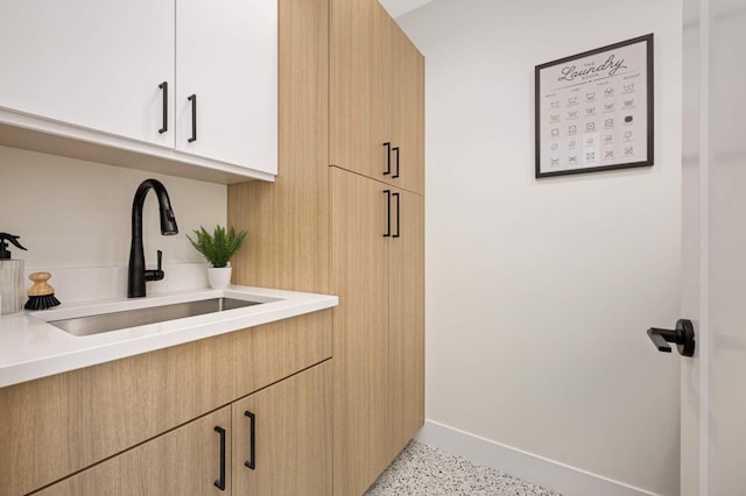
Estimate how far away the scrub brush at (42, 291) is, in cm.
97.8
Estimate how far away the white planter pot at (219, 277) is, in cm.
140.7
